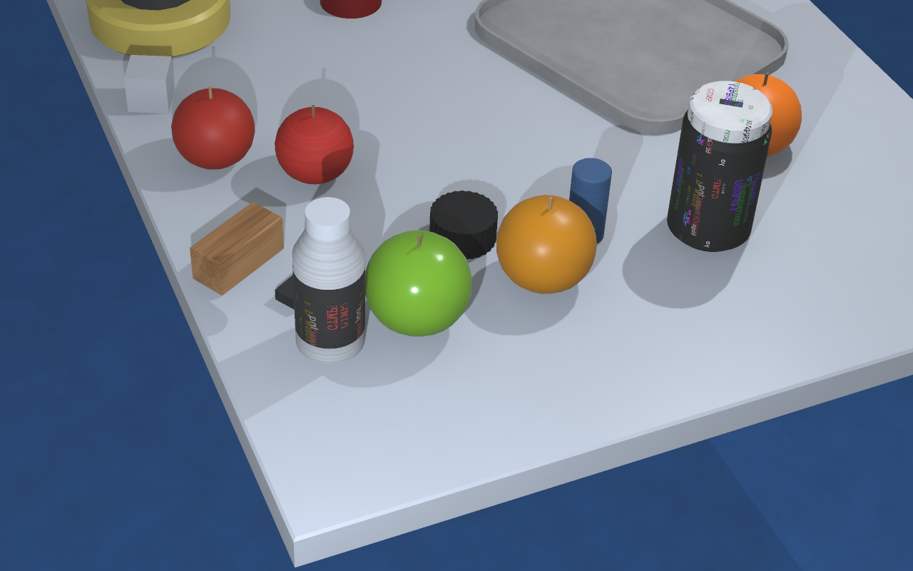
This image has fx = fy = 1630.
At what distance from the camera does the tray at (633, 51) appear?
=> 144 centimeters.
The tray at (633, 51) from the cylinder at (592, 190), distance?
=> 27 centimeters.
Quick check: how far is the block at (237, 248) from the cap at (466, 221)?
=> 17 centimeters.
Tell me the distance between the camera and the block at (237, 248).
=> 119 centimeters.
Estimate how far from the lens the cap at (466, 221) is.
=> 123 centimeters.
